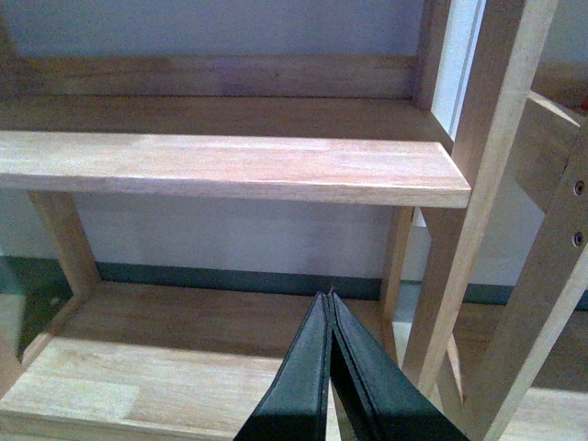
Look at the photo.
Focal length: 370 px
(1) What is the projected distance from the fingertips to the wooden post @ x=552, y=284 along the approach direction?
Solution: Roughly 193 mm
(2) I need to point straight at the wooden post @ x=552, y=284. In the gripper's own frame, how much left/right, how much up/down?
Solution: 235 mm right, then 150 mm down
